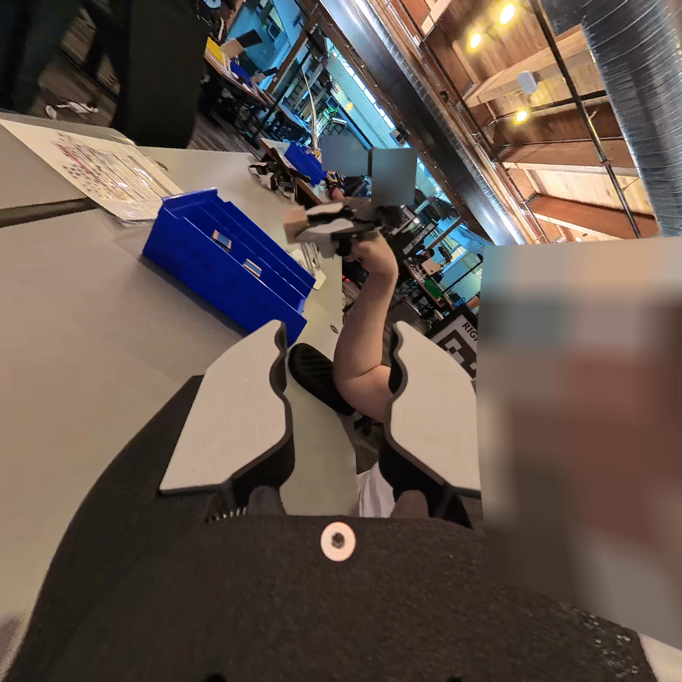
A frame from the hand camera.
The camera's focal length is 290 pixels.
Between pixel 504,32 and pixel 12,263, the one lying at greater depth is pixel 504,32.
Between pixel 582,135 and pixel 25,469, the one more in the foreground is pixel 25,469.
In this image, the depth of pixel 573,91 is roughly 2.65 m.
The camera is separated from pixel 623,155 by 3.06 m.
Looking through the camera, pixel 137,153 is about 0.65 m away.
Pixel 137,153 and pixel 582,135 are 5.28 m apart.
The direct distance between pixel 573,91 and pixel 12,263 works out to 4.09 m.
